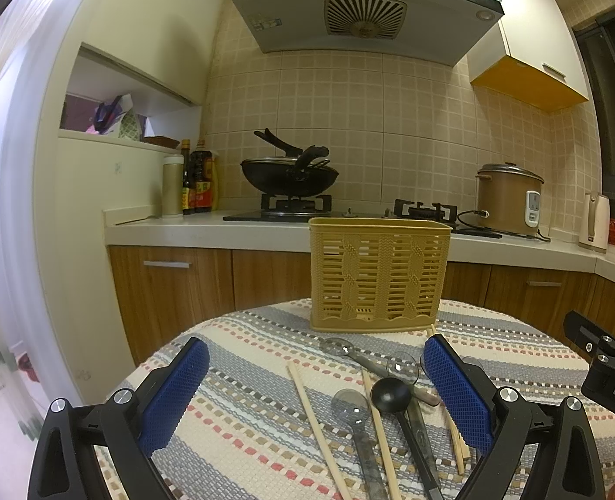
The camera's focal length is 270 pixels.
What is the distance between the camera and the wok at [288, 177]? No need to be exact. Tell me briefly.
=> 0.71 metres.
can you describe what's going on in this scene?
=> this is a kitchen with a table in front, covered by a striped, patterned cloth with spoons and chopsticks lying on it next to a yellowish plastic basket. behind it is a counter with a wok on a gas stove, some bottles and a cooker, against a tiled wall. parts of a gripper with blue pads show at the bottom.
Give the depth of the kitchen counter at [229, 231] relative to the camera. No need to be exact. Tell me briefly.
=> The camera is 0.55 metres from the kitchen counter at [229, 231].
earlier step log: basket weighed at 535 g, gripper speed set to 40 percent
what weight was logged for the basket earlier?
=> the basket was logged at 535 g.
What's the camera's distance to the black spoon at [398, 405]? No need to be exact. Tell me briefly.
=> It's 0.19 metres away.
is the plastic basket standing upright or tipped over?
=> it's standing upright on the table.
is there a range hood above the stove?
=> yes, there is
